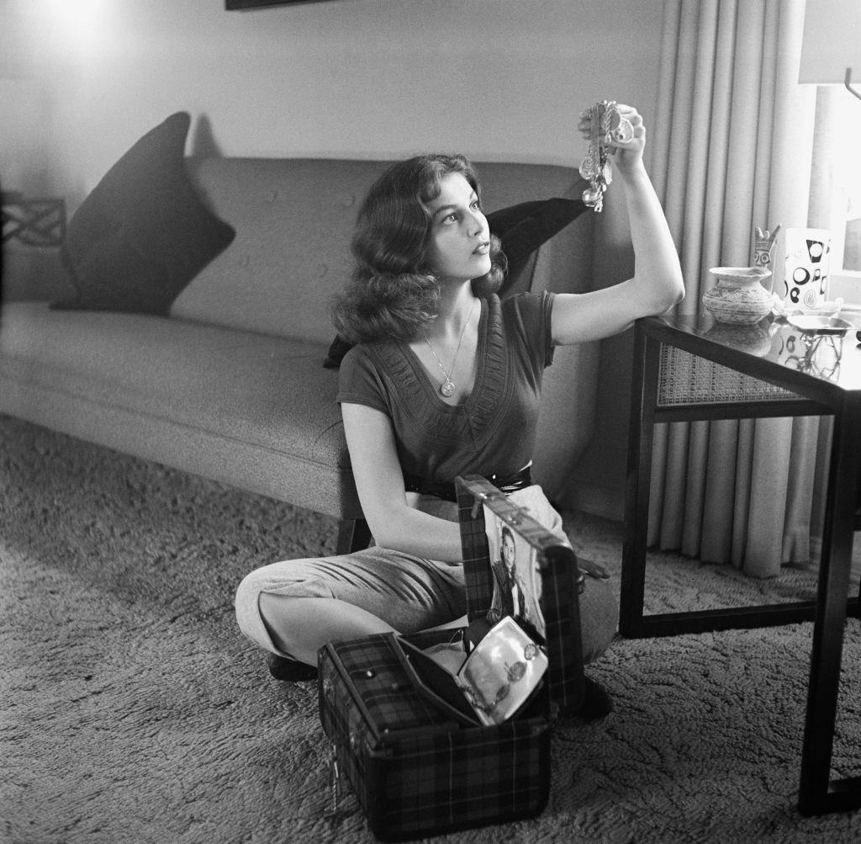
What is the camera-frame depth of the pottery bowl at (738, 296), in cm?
203.9
